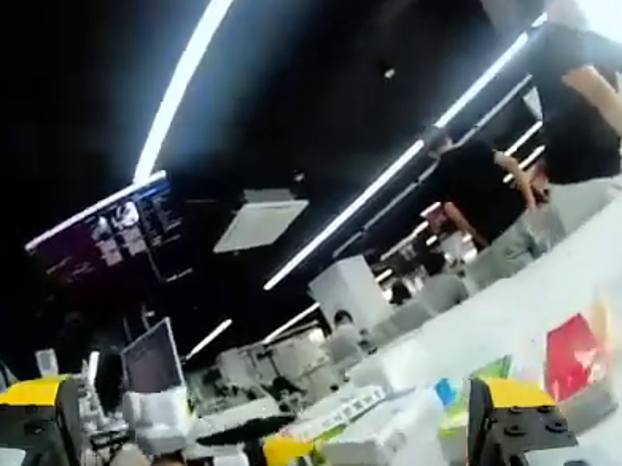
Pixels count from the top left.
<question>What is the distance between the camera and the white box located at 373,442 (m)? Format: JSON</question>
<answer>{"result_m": 0.24}</answer>
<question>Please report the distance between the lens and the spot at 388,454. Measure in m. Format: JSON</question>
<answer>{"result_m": 0.24}</answer>
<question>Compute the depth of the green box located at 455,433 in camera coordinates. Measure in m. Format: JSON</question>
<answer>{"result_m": 0.17}</answer>
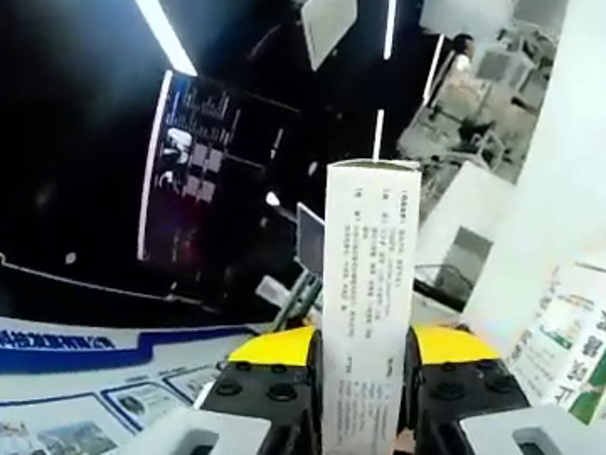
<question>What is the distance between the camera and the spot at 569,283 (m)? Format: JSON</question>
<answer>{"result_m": 0.17}</answer>
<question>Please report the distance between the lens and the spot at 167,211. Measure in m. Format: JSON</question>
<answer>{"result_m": 0.97}</answer>
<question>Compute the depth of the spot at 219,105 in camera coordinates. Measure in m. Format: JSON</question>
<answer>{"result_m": 0.82}</answer>
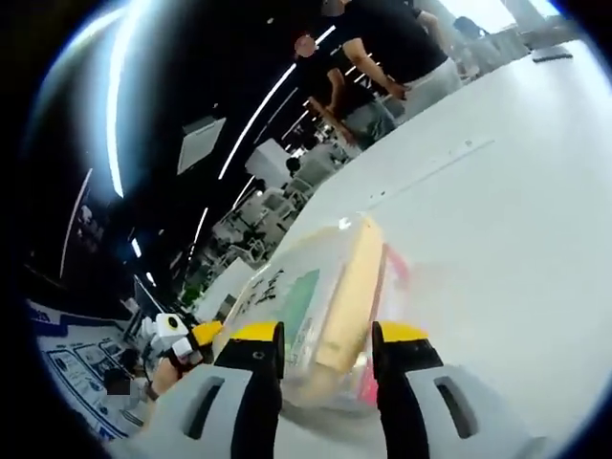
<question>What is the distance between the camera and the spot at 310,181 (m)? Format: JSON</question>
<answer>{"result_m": 2.53}</answer>
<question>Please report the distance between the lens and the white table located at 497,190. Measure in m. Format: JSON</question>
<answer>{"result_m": 0.17}</answer>
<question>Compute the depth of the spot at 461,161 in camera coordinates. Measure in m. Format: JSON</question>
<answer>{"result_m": 0.26}</answer>
